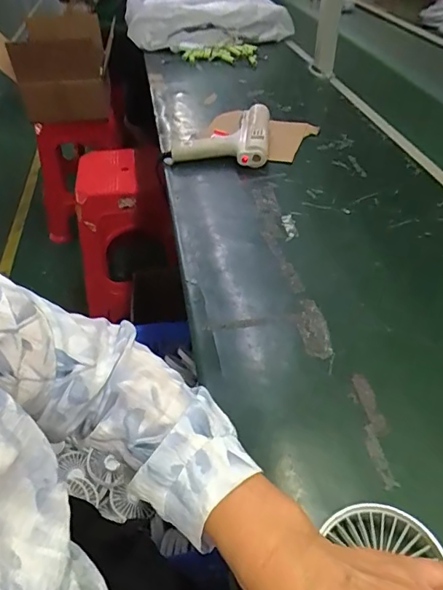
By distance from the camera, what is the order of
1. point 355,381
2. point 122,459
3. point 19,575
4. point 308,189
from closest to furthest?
point 19,575, point 122,459, point 355,381, point 308,189

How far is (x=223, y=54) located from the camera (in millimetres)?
1056

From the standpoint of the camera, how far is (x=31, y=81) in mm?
1296

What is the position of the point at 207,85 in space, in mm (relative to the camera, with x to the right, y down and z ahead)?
(-30, -440, 966)

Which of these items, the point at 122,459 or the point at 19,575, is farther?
the point at 122,459

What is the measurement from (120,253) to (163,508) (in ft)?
4.337

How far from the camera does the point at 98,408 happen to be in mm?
348

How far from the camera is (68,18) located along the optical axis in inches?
61.09

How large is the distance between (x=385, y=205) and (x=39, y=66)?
1.062 meters

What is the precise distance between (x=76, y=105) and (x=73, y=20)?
0.467 metres

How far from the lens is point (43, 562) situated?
0.262 meters

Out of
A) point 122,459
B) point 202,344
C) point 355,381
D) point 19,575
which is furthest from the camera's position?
point 202,344

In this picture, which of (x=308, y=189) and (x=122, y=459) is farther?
(x=308, y=189)

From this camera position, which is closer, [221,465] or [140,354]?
[221,465]

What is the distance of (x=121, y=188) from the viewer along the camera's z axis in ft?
3.857

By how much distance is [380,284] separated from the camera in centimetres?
55.0

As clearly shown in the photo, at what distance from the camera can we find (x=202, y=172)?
0.715 m

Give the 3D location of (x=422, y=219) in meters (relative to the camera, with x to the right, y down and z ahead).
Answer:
(0.265, -0.099, 0.604)

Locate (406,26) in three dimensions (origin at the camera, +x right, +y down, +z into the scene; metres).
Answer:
(0.470, -0.683, 1.171)

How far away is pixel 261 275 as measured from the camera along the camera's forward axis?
54.4 cm

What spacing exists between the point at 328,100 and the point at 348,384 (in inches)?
26.74

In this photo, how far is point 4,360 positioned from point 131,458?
125 mm

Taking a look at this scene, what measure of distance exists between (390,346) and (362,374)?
48 millimetres
